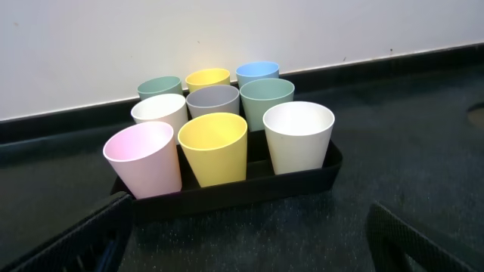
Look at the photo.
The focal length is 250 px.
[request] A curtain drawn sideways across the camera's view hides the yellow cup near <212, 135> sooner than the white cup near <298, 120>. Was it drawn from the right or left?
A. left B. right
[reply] A
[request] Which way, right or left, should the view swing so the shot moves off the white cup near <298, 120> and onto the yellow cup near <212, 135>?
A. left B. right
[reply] A
